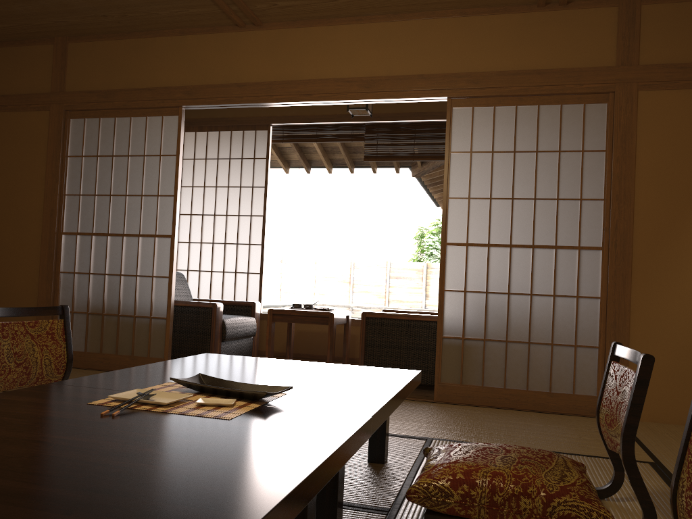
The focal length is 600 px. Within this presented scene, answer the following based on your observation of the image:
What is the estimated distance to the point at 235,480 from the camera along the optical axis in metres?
0.99

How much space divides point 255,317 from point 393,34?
2.64 metres

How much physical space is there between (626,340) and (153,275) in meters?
3.17

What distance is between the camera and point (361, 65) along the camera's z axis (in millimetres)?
3982

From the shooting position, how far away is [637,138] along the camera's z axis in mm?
3535

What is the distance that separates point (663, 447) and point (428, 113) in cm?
360

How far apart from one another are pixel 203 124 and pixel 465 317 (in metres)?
3.40

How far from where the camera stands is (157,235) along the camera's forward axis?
4.34 metres

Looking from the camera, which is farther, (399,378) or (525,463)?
(399,378)

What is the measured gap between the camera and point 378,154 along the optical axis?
5.72 m

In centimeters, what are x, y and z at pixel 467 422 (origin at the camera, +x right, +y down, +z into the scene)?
(65, 81, 320)

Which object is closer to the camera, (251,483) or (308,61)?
(251,483)

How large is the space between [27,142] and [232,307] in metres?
2.08

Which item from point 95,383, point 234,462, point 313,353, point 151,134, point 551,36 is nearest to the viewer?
point 234,462

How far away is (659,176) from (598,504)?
2459 mm

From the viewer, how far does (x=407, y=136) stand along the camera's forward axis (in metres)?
5.67

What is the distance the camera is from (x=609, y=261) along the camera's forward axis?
3.54 meters

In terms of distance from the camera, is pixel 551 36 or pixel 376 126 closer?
pixel 551 36

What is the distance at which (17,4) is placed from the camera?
4.06 m

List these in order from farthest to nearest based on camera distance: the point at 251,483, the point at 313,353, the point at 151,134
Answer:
the point at 151,134 → the point at 313,353 → the point at 251,483

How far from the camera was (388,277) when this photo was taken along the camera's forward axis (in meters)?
11.7

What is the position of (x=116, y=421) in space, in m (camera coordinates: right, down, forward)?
(-0.52, 0.34, 1.37)

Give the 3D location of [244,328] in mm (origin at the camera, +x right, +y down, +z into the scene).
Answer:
(-842, 477, 4993)
